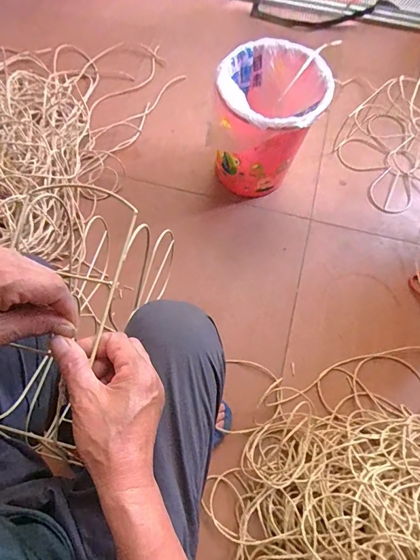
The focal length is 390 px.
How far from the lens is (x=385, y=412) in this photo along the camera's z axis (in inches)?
34.20

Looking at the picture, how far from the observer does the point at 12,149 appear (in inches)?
36.06

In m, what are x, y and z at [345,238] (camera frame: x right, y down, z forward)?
(0.351, -0.099, 1.085)

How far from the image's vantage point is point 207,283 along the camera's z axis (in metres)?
0.987

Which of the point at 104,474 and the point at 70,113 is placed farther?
the point at 70,113

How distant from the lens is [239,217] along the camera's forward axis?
105.9 cm

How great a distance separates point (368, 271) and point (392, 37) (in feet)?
2.627

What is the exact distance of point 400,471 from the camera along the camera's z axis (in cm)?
75.0

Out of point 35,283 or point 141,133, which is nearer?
point 35,283

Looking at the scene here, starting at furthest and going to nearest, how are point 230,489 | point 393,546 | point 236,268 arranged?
1. point 236,268
2. point 230,489
3. point 393,546

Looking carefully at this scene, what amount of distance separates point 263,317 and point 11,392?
66.4 cm

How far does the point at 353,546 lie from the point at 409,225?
79.2cm

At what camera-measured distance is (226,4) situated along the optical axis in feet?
4.849

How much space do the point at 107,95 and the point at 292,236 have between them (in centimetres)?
67.0

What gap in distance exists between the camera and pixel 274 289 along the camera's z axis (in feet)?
3.282

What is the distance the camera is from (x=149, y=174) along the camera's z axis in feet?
3.661

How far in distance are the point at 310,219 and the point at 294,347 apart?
0.359m

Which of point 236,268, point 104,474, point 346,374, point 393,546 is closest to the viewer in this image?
point 104,474

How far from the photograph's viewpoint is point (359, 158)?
1.171 m

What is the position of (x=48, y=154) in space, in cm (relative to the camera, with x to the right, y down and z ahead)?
(-39.8, -30.1, 96.4)

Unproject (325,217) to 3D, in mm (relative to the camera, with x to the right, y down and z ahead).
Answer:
(301, -156, 1101)

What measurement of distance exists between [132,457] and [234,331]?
2.207 ft
